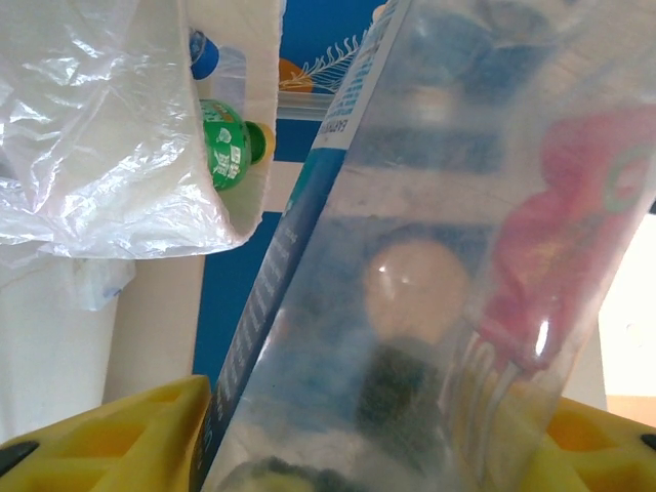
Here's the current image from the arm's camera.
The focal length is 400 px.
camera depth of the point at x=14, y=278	45.2 cm
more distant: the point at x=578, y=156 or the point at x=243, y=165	the point at x=243, y=165
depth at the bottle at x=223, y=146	24.0 cm
